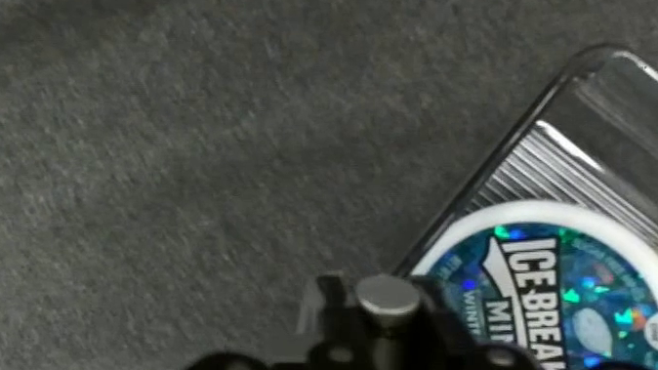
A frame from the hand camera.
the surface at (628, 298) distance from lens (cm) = 20.4
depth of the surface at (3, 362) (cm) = 24.3
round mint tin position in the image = (539, 284)
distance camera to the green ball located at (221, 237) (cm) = no green ball in view
